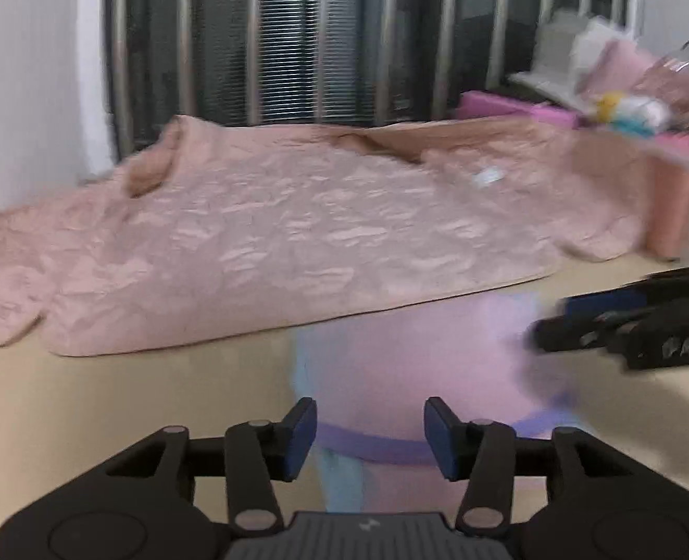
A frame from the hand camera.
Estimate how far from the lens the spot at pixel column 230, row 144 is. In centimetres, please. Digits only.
68.4

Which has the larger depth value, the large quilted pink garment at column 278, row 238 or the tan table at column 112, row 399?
large quilted pink garment

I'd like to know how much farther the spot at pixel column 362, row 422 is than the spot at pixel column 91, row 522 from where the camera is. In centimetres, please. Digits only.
15.8

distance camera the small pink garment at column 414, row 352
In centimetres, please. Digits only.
26.0

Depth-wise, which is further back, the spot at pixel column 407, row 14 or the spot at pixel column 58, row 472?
spot at pixel column 407, row 14

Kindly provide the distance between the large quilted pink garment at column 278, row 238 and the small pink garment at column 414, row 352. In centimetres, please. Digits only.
20.0

